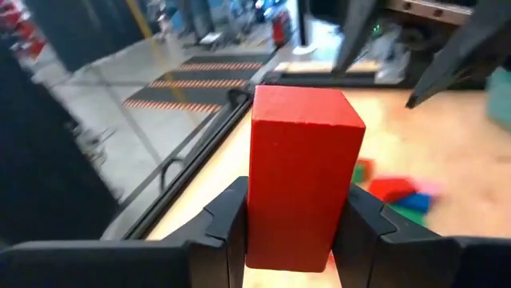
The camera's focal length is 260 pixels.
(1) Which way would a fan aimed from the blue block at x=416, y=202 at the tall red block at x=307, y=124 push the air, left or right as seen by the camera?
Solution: Left.
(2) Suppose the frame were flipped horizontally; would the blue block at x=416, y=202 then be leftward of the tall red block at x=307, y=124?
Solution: Yes.
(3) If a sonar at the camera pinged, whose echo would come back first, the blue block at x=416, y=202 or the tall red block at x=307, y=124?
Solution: The tall red block.
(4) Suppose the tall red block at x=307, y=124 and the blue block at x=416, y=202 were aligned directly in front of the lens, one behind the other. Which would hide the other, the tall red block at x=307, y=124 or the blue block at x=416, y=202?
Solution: The tall red block.
